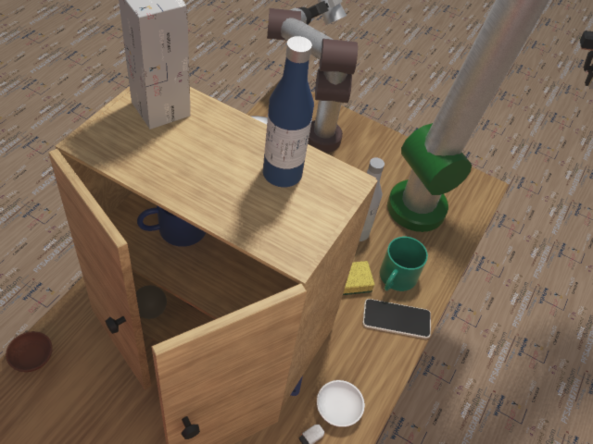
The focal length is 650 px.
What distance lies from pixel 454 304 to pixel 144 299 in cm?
134.0

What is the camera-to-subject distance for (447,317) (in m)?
2.238

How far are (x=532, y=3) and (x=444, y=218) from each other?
1.843 ft

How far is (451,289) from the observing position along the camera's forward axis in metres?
1.427

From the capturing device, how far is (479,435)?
198.8cm

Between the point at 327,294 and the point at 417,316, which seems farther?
the point at 417,316

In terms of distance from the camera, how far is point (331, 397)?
4.058 ft

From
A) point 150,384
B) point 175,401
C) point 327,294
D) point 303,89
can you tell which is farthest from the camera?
point 150,384

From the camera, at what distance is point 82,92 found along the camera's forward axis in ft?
8.997

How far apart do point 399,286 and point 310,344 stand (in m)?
0.315

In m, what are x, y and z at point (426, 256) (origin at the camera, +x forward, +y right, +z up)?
(1.368, 0.276, -0.074)

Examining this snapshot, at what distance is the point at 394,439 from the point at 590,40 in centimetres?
124.0

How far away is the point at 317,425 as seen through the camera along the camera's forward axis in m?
1.193

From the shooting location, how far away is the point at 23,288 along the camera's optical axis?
7.008 feet

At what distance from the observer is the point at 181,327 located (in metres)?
1.290

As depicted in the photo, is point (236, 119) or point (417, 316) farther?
point (417, 316)

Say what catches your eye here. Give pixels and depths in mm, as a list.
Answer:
- bowl [340, 403]: 1231 mm
- phone [397, 318]: 1356 mm
- mug [405, 257]: 1448 mm
- box [157, 58]: 899 mm

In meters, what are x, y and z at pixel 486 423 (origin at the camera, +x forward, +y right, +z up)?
(2.015, 0.594, -0.629)
